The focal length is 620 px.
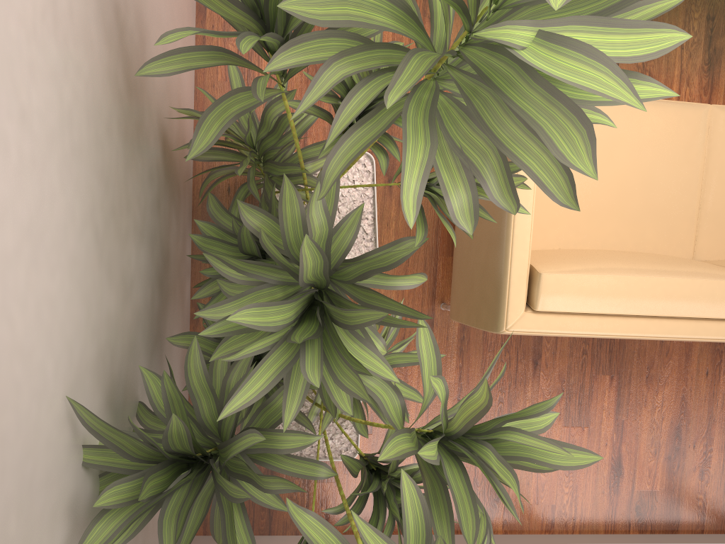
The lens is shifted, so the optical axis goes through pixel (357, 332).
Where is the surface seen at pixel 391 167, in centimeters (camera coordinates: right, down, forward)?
(14, -70, 264)

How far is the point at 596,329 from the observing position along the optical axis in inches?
77.6

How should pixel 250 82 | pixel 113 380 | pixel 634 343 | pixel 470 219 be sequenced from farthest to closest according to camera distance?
pixel 634 343, pixel 250 82, pixel 113 380, pixel 470 219

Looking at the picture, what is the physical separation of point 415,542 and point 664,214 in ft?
5.83

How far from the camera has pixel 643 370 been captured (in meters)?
2.86

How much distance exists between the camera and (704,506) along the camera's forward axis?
2.97m

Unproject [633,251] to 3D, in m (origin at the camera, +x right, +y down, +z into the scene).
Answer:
(1.00, -0.29, 2.26)

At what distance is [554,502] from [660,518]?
53 centimetres

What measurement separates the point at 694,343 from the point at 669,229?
756 millimetres

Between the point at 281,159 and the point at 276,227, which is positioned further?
the point at 281,159

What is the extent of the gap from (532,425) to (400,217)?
4.67 ft

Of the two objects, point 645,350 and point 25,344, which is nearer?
point 25,344

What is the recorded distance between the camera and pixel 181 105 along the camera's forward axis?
2.25 m

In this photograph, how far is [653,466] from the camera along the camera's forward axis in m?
2.92

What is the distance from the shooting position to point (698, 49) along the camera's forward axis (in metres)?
2.73

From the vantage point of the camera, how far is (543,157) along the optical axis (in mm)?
1023

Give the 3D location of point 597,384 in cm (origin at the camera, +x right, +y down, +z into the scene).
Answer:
(109, 23, 284)

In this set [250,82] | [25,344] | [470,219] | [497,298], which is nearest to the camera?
[25,344]

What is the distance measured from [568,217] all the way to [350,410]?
1343mm

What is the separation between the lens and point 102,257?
1353 mm

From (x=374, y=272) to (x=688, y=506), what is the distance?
92.8 inches

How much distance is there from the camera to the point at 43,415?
1053mm

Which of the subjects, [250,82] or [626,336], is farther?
[250,82]
